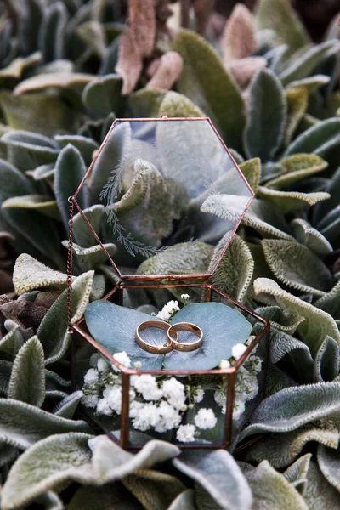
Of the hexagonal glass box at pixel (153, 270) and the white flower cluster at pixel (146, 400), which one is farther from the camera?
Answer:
hexagonal glass box
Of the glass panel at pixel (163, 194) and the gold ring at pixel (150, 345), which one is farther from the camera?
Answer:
glass panel
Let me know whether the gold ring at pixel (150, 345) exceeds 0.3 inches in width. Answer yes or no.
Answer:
Yes.
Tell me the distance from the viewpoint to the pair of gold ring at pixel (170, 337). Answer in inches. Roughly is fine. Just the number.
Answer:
18
